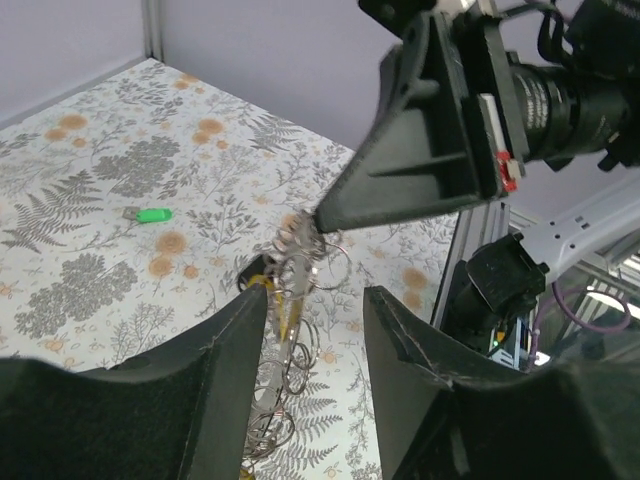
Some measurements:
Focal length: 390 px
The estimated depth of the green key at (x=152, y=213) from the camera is 55 centimeters.
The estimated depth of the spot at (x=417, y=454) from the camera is 7 centimeters.
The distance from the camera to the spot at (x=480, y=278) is 47 centimeters.
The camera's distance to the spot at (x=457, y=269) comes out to 61 centimeters.
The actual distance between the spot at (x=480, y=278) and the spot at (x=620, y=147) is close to 25 centimeters.
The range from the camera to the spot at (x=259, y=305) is 13 centimeters.
